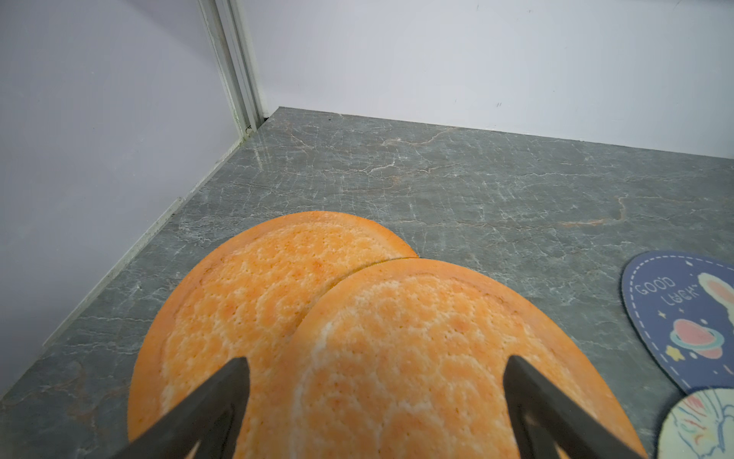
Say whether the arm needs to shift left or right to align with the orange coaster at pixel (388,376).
Right

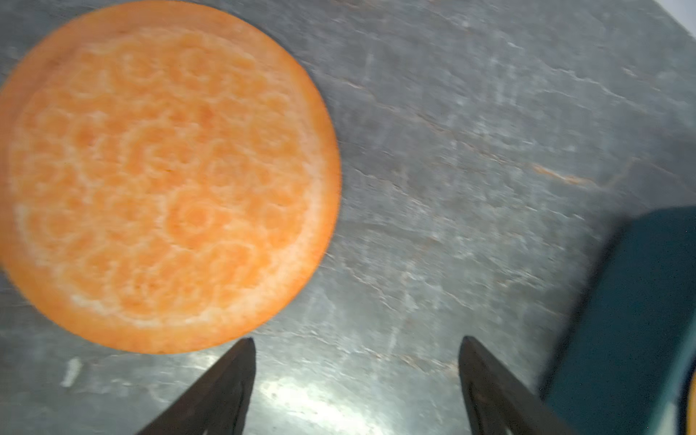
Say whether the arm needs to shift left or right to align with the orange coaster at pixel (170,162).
Left

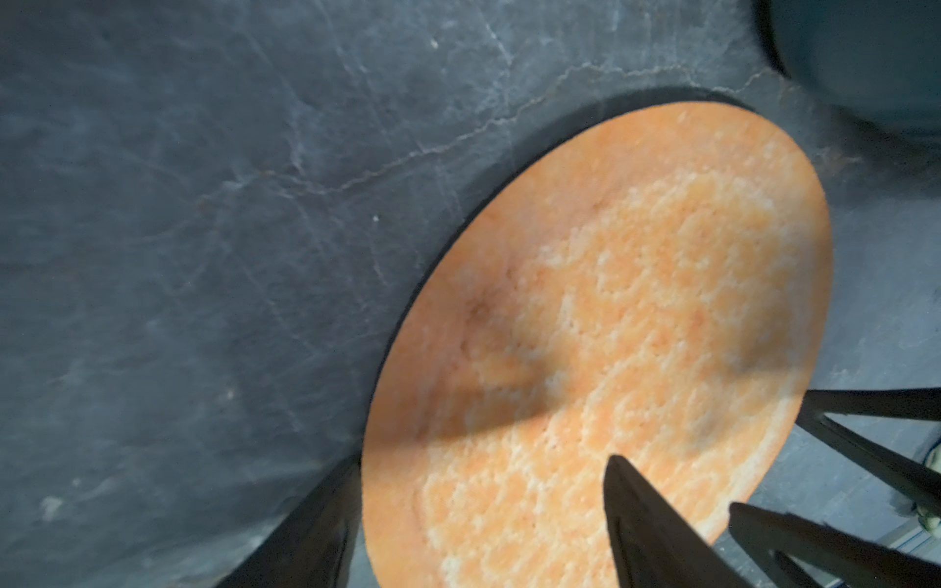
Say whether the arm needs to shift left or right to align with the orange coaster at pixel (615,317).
Right

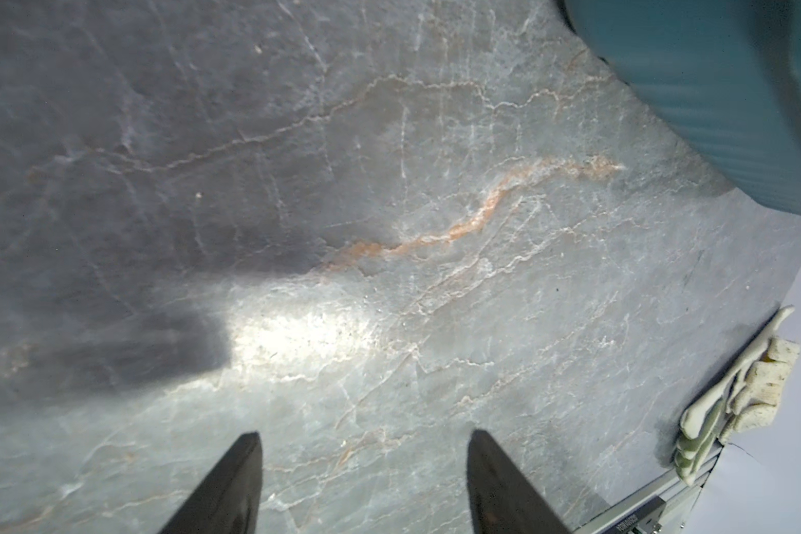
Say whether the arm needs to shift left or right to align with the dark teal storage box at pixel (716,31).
Right

